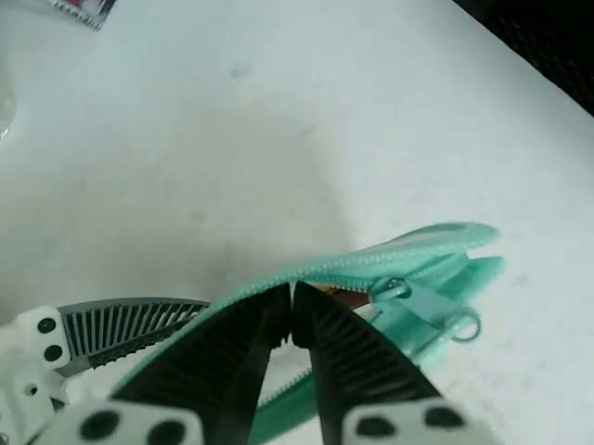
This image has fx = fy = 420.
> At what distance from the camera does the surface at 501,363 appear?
About 12.8 inches.
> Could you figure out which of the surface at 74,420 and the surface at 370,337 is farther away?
Probably the surface at 370,337.
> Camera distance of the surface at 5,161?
13.1 inches from the camera.
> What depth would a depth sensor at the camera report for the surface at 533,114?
14.8 inches from the camera.
